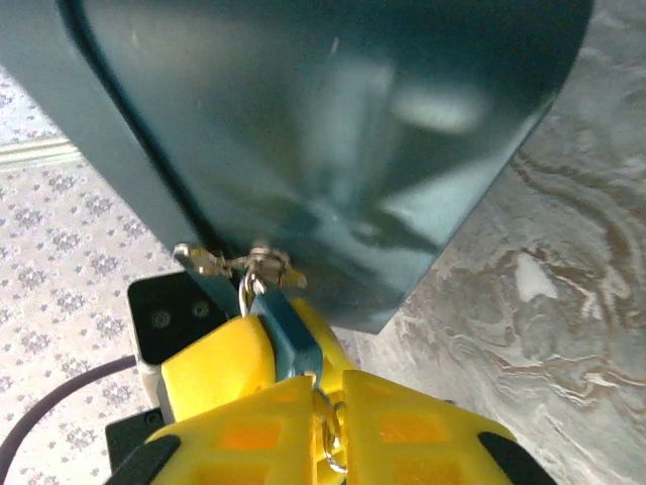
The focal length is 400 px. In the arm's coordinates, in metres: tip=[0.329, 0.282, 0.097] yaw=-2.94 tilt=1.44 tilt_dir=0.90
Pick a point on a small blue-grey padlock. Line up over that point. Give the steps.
Small blue-grey padlock: pixel (297, 351)
Where the gripper would land: (637, 333)
Error right in the picture ~ -0.011 m
Error up in the picture ~ 0.001 m
Picture right, in the arm's axes = (cos(yaw), sin(yaw)) = (cos(-2.94), sin(-2.94)) = (-0.980, -0.200)
Picture up, in the arm's axes = (-sin(yaw), cos(yaw)) = (0.200, -0.980)
Move = error right * picture right + error up * picture up = -0.011 * (-0.980, -0.200) + 0.001 * (0.200, -0.980) = (0.011, 0.001) m
Target = tip + move = (0.329, 0.282) + (0.011, 0.001) = (0.340, 0.283) m
Length of the move = sqrt(0.011**2 + 0.001**2) = 0.011 m
Lined up before moving (within 0.02 m)? 0.011 < 0.02, so yes
